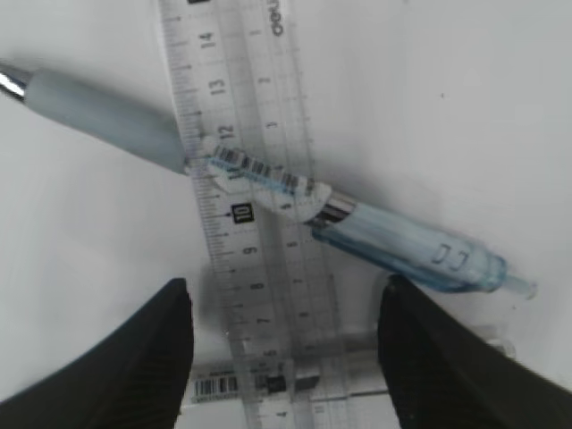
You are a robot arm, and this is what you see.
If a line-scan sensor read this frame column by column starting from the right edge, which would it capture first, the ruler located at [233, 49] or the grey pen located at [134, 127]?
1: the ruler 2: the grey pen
1: the ruler

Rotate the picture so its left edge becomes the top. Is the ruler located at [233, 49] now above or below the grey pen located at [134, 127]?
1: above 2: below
2: below

